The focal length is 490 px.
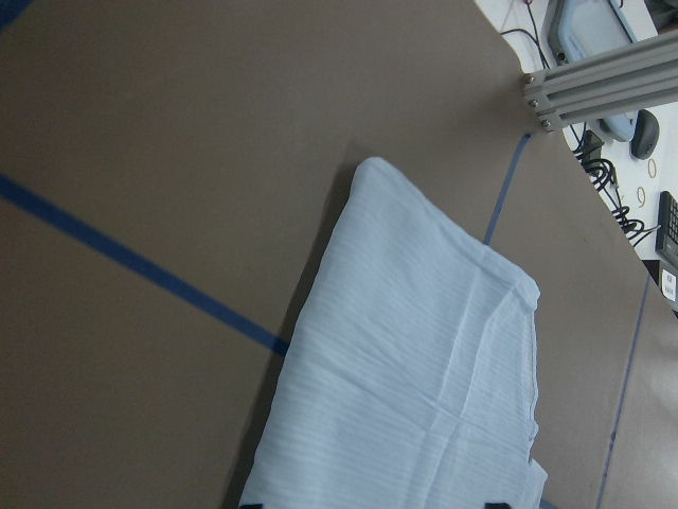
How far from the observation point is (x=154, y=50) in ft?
0.929

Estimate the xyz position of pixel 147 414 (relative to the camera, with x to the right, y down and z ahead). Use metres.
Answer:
(-0.107, 0.088, 0.275)

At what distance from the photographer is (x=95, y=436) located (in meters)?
0.258

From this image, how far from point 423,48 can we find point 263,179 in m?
0.213

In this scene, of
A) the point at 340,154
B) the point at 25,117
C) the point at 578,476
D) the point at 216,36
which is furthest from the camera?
the point at 578,476

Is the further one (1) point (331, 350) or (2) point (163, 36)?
(1) point (331, 350)

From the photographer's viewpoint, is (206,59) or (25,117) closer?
(25,117)

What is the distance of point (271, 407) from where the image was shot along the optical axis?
32.7cm

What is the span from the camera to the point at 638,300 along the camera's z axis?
0.752m

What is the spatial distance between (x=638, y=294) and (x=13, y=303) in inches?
31.64

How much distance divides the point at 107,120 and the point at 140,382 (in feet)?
0.473

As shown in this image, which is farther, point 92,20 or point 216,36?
point 216,36

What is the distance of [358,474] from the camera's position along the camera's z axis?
374 mm

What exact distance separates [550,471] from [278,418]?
39.2 cm

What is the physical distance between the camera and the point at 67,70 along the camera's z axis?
0.832 ft

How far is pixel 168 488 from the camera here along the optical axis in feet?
0.925

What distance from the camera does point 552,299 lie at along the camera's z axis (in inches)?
22.76

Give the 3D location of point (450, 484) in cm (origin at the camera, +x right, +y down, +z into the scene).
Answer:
(10.0, 20.4, 44.4)

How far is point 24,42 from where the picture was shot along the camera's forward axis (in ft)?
0.793

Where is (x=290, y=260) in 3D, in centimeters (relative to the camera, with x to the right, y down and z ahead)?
(-3.4, 0.2, 34.1)

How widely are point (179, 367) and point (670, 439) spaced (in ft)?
2.921

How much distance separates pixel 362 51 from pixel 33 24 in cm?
23.0

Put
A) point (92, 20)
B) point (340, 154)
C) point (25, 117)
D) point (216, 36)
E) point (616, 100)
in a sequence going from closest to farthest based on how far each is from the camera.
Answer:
1. point (25, 117)
2. point (92, 20)
3. point (216, 36)
4. point (340, 154)
5. point (616, 100)
